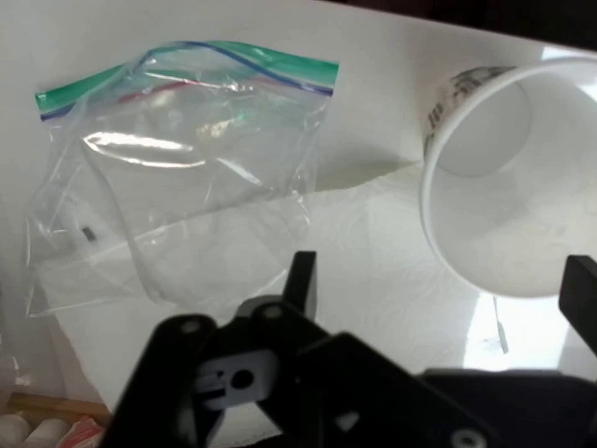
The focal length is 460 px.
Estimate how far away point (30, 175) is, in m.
0.28
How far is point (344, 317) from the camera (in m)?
0.32
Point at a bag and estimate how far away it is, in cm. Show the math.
Pixel: (186, 175)
Opposite edges: (54, 160), (307, 210)
Size in pixels = √((307 − 54)² + (210 − 160)²) = 258 px
Physical size ≈ 15.4 cm
Depth = focal length × physical size ÷ size in pixels = 460 × 15.4 ÷ 258 = 27.5 cm
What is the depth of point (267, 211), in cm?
28.5
